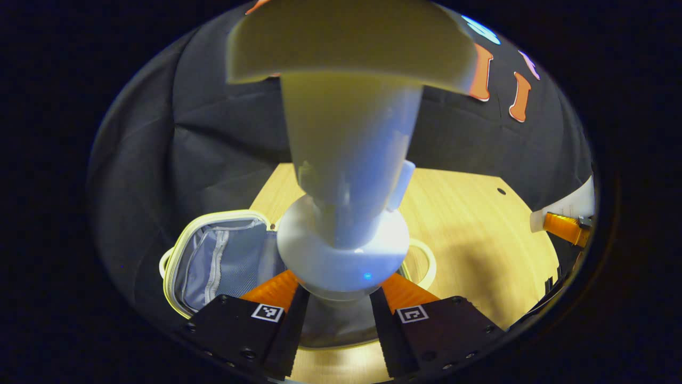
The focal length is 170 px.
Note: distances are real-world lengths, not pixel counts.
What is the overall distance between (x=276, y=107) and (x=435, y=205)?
0.60 metres

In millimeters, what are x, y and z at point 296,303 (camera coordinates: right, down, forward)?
(-27, 74, 80)

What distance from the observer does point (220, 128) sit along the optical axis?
0.44m

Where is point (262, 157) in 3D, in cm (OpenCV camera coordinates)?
(-29.4, -16.0, 58.2)

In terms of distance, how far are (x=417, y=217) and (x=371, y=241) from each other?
16.70 inches

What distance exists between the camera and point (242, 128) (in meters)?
0.47

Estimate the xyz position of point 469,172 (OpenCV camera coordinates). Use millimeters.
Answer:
(609, -121, 634)

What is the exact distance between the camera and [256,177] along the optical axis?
63.9cm

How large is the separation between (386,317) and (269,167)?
668 millimetres

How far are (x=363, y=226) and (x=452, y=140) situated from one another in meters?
0.66

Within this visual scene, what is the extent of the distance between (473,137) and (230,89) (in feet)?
2.84

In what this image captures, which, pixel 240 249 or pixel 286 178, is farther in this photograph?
pixel 286 178

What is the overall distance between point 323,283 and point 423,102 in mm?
595

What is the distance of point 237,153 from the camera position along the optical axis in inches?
21.46

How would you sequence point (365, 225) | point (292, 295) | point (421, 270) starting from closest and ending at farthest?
point (365, 225), point (292, 295), point (421, 270)

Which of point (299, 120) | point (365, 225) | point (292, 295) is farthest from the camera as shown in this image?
point (292, 295)

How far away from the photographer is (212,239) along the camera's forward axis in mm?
283

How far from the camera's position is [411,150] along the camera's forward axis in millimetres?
572

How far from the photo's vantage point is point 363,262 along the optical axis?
0.237 feet

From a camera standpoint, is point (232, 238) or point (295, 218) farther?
point (232, 238)

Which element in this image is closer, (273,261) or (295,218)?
(295,218)

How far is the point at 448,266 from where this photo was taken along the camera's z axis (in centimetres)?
32.1

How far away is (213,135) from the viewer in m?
0.46
